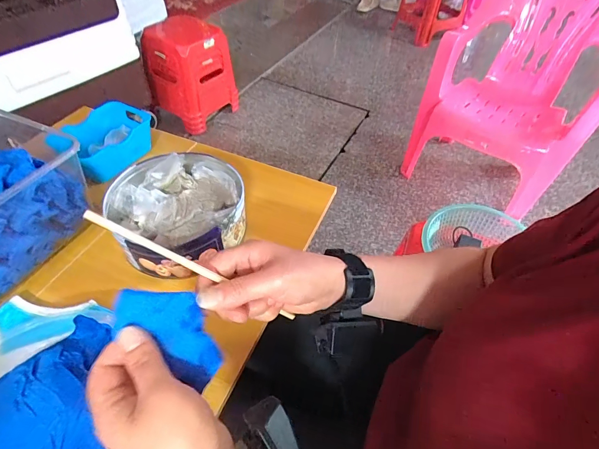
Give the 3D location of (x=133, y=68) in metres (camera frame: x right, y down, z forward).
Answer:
(-0.555, -0.521, 1.171)

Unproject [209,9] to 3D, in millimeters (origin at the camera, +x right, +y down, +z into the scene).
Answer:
(-596, -1419, 2305)

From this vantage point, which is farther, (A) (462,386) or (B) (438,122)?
(B) (438,122)

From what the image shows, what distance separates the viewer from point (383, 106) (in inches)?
63.93

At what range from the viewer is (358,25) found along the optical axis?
212.7 cm

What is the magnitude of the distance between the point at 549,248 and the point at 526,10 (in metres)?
1.220

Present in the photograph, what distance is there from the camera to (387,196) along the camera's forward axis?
125.8cm

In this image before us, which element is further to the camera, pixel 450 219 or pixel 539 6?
pixel 539 6

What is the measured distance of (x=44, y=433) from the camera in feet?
1.105

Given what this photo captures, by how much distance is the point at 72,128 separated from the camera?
1.963 feet

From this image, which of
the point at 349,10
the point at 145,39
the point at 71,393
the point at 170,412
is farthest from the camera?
the point at 349,10

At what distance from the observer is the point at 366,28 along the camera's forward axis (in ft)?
7.047

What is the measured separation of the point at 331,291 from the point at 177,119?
1284mm

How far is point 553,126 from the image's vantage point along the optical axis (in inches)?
41.04

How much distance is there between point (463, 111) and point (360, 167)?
1.299ft

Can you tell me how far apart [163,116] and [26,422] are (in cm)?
127.0

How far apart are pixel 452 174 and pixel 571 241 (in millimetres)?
1156

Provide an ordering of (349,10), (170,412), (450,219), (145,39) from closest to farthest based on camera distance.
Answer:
(170,412) < (450,219) < (145,39) < (349,10)

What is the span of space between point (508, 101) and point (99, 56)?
50.86 inches

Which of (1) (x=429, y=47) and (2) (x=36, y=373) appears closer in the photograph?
(2) (x=36, y=373)

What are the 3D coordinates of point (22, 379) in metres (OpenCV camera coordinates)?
(-0.286, 0.160, 0.361)

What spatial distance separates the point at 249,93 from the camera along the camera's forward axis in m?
1.585

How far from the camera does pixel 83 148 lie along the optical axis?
0.613 meters
